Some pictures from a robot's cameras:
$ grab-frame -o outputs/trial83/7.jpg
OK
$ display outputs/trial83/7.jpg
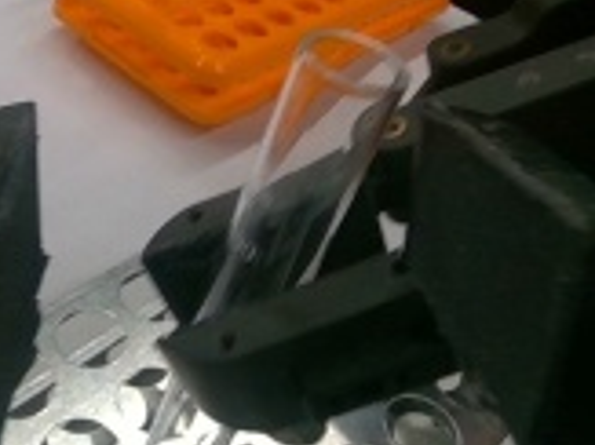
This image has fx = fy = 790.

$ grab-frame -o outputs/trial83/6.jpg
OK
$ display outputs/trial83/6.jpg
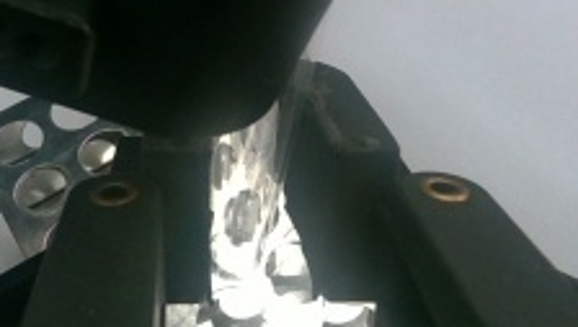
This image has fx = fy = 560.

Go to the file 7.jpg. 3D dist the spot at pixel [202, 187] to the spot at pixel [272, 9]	0.104 meters
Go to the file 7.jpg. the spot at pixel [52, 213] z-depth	0.321 meters
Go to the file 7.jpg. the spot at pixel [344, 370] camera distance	0.122 meters
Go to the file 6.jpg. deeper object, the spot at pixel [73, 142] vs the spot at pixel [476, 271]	the spot at pixel [73, 142]
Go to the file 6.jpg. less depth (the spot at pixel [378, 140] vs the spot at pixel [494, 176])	the spot at pixel [378, 140]
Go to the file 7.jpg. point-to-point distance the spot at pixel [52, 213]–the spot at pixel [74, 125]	0.063 meters
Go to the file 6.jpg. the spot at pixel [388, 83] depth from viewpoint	0.302 meters
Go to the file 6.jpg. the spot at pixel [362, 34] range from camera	0.323 meters
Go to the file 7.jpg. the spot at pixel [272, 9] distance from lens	0.398 meters
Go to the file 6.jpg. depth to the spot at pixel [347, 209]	0.097 meters
